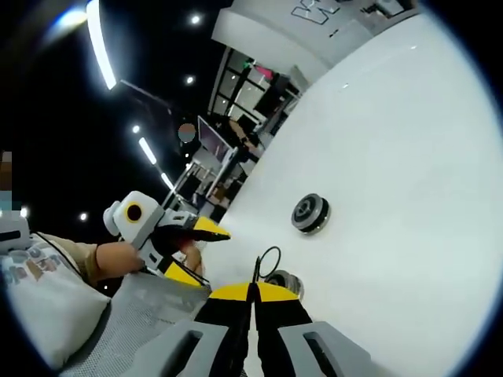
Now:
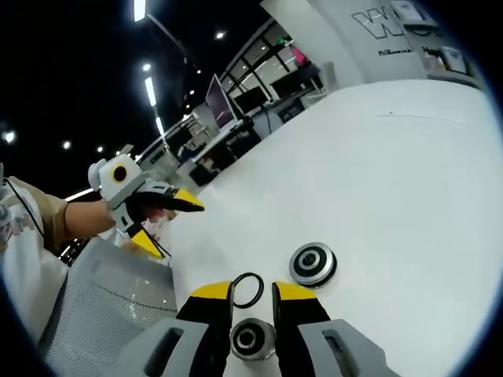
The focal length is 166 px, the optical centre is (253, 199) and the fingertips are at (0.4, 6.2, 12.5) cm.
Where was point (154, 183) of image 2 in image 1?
[174, 213]
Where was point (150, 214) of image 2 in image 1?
[179, 246]
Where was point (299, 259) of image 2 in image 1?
[296, 210]
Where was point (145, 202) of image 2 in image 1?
[169, 235]
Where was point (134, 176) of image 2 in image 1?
[151, 211]
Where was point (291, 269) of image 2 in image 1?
[293, 221]
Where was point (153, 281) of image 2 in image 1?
[195, 302]
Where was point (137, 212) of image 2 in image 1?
[164, 246]
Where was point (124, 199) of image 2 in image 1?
[148, 236]
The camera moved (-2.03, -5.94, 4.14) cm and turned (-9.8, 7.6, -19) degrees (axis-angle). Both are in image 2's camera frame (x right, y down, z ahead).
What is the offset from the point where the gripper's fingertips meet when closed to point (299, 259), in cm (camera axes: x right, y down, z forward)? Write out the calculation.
Match in image 1: (296, 210)
Lens distortion: small
With the camera's turn undone = (296, 210) rotated by (9.8, -7.6, 19) degrees = (272, 192)
Shift in y = 192 − 259 = -67 px
Pixels from centre = 192 − 199 = -7 px
Depth = (focal length × move down − pixels from centre × move ahead) / shift = (166 × (-5.94) − (-7) × 4.14) / (-67) = (-986.04 − (-28.98)) / (-67) = -957.06 / (-67) = 14.3 cm
Right of the camera ≈ 4.2 cm
Down from the camera ≈ 5.6 cm
From the fingertips = (right, down, depth) − fingertips = (4.2, 5.6, 14.3) − (0.4, 6.2, 12.5) = (3.8, -0.6, 1.8) cm
Between the fingers? no
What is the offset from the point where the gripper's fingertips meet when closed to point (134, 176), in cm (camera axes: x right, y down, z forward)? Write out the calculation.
Match in image 1: (151, 211)
Lens distortion: noticeable, but triangulation still works here
With the camera's turn undone = (151, 211) rotated by (9.8, -7.6, 19) degrees = (122, 141)
Shift in y = 141 − 176 = -35 px
Pixels from centre = 141 − 199 = -58 px
Depth = (focal length × move down − pixels from centre × move ahead) / shift = (166 × (-5.94) − (-58) × 4.14) / (-35) = (-986.04 − (-240.12)) / (-35) = -745.92 / (-35) = 21.3 cm
Right of the camera ≈ -18.8 cm
Down from the camera ≈ -3.7 cm
From the fingertips = (right, down, depth) − fingertips = (-18.8, -3.7, 21.3) − (0.4, 6.2, 12.5) = (-19.2, -9.9, 8.8) cm
Between the fingers? no
